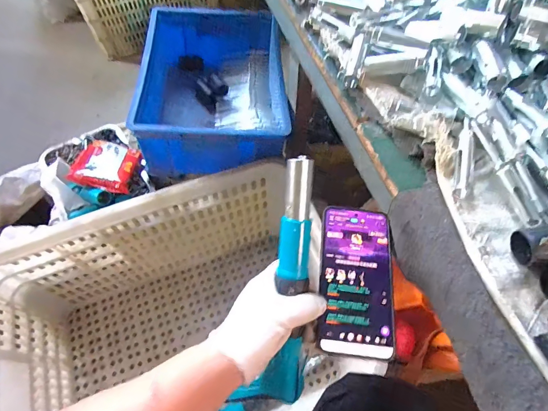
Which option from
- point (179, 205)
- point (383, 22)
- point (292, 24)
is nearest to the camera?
point (383, 22)

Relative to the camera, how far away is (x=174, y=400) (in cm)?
29.0

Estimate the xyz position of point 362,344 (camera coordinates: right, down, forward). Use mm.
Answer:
(87, 137, 337)

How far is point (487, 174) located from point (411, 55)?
0.553ft

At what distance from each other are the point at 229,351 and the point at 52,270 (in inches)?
23.94

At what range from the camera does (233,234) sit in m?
0.930

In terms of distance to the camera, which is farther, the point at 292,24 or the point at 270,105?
the point at 270,105

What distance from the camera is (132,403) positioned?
295mm

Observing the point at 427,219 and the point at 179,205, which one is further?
the point at 179,205

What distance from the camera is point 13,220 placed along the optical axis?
87.7 cm

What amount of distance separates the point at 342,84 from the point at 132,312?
2.550ft

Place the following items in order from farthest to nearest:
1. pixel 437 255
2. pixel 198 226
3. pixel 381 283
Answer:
pixel 198 226
pixel 381 283
pixel 437 255

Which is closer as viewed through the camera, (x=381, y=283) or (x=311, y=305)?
(x=311, y=305)

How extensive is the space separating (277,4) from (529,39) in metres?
0.382

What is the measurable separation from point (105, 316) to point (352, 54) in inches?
33.85

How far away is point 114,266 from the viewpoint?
820 millimetres

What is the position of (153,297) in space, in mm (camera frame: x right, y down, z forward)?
(-326, 249, 918)

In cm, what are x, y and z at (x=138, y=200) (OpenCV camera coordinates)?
(-26.5, -0.9, 66.5)

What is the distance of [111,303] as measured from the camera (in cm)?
91.4

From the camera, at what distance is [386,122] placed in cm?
41.0

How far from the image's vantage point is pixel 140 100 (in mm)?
661

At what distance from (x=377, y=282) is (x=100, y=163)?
0.592 metres

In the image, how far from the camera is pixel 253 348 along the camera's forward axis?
302mm
